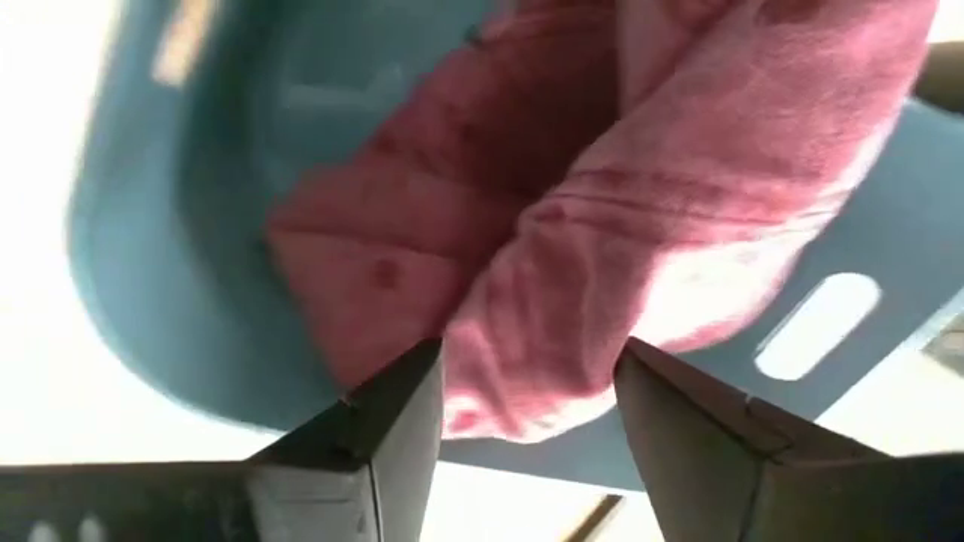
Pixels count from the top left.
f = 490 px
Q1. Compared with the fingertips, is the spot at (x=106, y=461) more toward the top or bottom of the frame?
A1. The spot at (x=106, y=461) is closer to the bottom edge than the fingertips.

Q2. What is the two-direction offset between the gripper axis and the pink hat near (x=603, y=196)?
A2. 0.6 inches right and 1.3 inches up to line up with the pink hat near (x=603, y=196).

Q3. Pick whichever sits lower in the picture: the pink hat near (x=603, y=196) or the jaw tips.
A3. In the picture, the jaw tips appear lower than the pink hat near (x=603, y=196).

